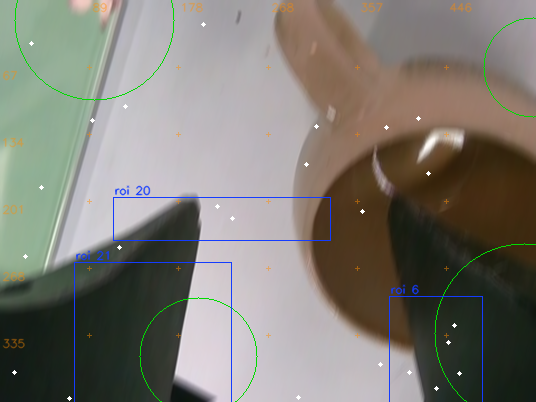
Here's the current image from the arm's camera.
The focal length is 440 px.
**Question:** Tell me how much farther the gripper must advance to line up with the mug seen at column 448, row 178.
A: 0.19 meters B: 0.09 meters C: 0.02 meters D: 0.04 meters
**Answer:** D: 0.04 meters

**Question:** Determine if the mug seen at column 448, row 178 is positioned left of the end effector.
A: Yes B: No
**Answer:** B: No

